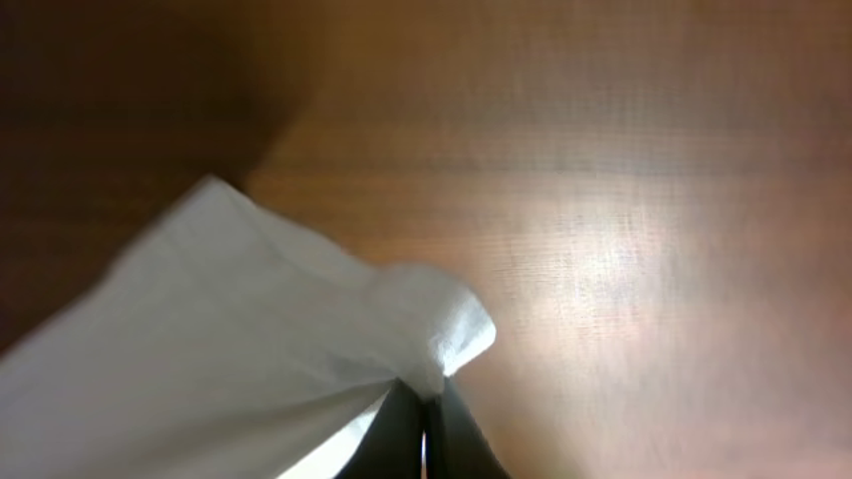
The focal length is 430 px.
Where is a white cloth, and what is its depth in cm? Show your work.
Pixel: (241, 338)
Edge pixels: (43, 329), (494, 329)
Span in pixels = 494 - 43 = 451 px
True span ~ 21.0 cm
Depth = focal length * true span / span in pixels = 430 * 21.0 / 451 = 20.0 cm
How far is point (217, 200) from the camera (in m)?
0.173
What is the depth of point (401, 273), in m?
0.198
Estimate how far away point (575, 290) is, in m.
0.216
